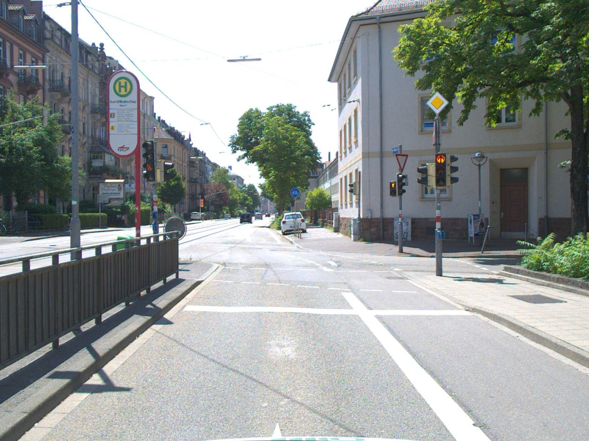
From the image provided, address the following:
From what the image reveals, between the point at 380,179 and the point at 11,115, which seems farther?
the point at 11,115

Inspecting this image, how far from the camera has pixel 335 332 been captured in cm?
794

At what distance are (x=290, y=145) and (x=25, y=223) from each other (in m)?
25.9

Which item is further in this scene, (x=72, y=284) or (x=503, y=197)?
(x=503, y=197)

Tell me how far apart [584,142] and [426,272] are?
32.1 ft

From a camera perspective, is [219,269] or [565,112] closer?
[219,269]

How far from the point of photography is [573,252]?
465 inches

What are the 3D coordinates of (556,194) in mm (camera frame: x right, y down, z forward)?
(11221, -1067, 25609)

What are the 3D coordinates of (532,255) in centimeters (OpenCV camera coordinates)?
(560, 78, 1405)

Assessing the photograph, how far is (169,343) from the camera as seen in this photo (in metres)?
7.03

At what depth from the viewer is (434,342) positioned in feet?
24.2

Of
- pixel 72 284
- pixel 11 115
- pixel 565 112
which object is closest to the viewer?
pixel 72 284

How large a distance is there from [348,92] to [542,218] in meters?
12.9

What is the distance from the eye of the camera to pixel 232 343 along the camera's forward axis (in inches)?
282

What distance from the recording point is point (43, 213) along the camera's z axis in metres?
51.1

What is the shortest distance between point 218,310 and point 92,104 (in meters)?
65.9

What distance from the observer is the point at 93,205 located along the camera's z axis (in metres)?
64.6

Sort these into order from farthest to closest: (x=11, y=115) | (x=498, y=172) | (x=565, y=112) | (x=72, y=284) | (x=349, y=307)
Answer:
1. (x=11, y=115)
2. (x=498, y=172)
3. (x=565, y=112)
4. (x=349, y=307)
5. (x=72, y=284)

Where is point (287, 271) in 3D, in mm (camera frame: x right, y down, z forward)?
(-189, 1321, 16123)

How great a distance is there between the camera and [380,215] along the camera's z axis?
2869 cm

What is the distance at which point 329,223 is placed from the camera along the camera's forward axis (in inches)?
1932

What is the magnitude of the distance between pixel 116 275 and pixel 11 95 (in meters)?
39.5

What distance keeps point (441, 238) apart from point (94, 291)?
22.4 metres
